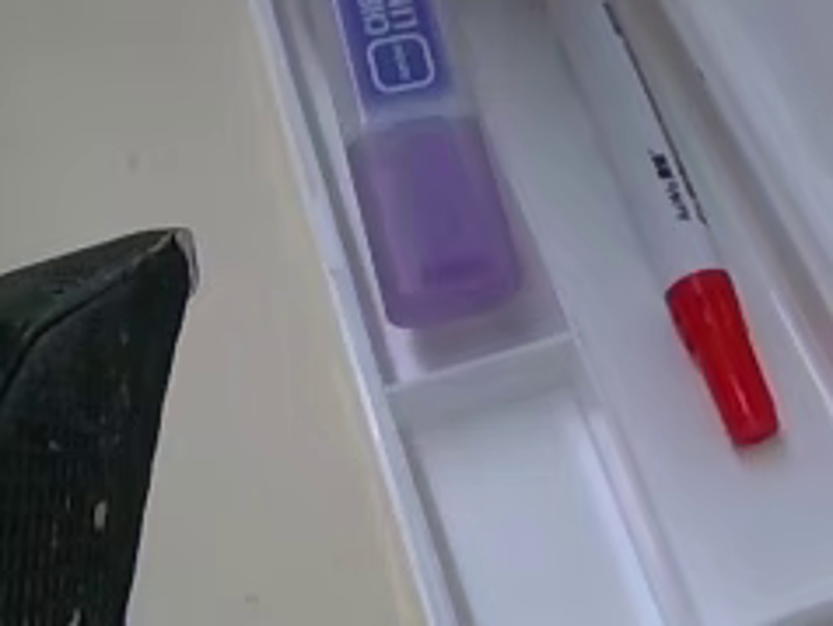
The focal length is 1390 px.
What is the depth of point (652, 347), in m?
0.270
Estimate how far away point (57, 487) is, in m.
0.078
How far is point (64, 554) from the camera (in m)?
0.078
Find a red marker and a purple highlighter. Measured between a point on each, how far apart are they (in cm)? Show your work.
Red marker: pixel (659, 190), depth ≈ 28.0 cm
Purple highlighter: pixel (439, 243), depth ≈ 25.6 cm
Difference in the image plane ≈ 4.4 cm
Depth difference = 28.0 − 25.6 = 2.4 cm
Total distance = √(difference in the image plane² + depth difference²) = √(4.4² + 2.4²) = 5.0 cm
